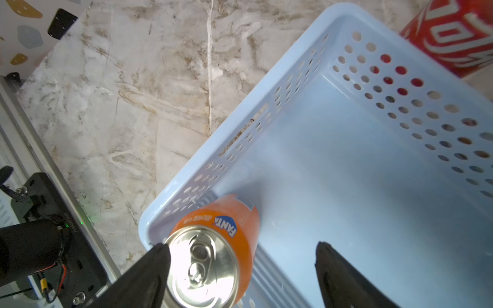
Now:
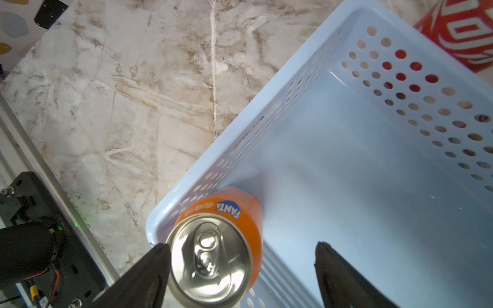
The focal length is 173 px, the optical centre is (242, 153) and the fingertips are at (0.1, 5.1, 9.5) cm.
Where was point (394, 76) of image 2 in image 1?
[382, 80]
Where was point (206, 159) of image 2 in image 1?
[195, 161]
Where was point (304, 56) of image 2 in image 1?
[290, 60]
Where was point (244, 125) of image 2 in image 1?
[232, 127]
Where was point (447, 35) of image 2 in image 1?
[431, 38]
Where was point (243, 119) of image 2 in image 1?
[231, 122]
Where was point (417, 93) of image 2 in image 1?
[405, 96]
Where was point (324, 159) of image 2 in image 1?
[318, 162]
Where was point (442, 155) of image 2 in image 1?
[435, 158]
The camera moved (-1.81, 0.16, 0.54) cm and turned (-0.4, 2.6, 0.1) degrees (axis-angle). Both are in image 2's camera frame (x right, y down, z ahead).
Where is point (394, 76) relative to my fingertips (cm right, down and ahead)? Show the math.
Same point in image 1: (382, 80)
Lens distortion: small
Without the rotation = (382, 80) rotated by (0.4, -2.6, -0.1) degrees = (370, 81)
Parallax in x = 370 - 394 = -24 px
Pixels from centre = 370 - 242 = 128 px
Depth = (focal length * move right - pixels from centre * move ahead) / parallax = (173 * (-1.81) - 128 * 0.54) / (-24) = (-313.13 - 69.12) / (-24) = -382.25 / (-24) = 15.9 cm
Right of the camera ~ 13.9 cm
Down from the camera ~ -6.6 cm
From the fingertips = (right, down, depth) - fingertips = (13.9, -6.6, 15.9) - (0.1, 5.1, 9.5) = (13.8, -11.7, 6.4) cm
Is that point where the fingertips would close? no
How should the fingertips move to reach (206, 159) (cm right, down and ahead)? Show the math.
Same point in image 1: (195, 161)
Lens distortion: small
Without the rotation = (195, 161) rotated by (0.4, -2.6, -0.1) degrees = (186, 160)
Parallax in x = 186 - 206 = -20 px
Pixels from centre = 186 - 242 = -56 px
Depth = (focal length * move right - pixels from centre * move ahead) / parallax = (173 * (-1.81) - (-56) * 0.54) / (-20) = (-313.13 - (-30.24)) / (-20) = -282.89 / (-20) = 14.1 cm
Right of the camera = (x - centre x) * depth / focal length = (206 - 242) * 14.1 / 173 = -2.9 cm
Down from the camera = (y - centre y) * depth / focal length = (159 - 153) * 14.1 / 173 = 0.5 cm
From the fingertips = (right, down, depth) - fingertips = (-2.9, 0.5, 14.1) - (0.1, 5.1, 9.5) = (-3.0, -4.6, 4.6) cm
Is that point where the fingertips would close? no
